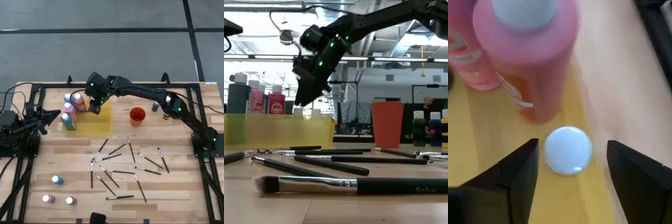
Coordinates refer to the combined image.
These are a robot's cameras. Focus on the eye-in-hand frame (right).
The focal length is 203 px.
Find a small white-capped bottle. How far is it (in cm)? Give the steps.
Pixel: (568, 149)
Opposite edges: (569, 126), (569, 174)
Size in pixels = 174 - 126 = 48 px
Actual size: about 2.7 cm
Distance = focal length * actual size / size in pixels = 203 * 2.7 / 48 = 11.4 cm
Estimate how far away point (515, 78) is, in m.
0.108
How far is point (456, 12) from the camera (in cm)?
11.5
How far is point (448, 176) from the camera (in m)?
0.203
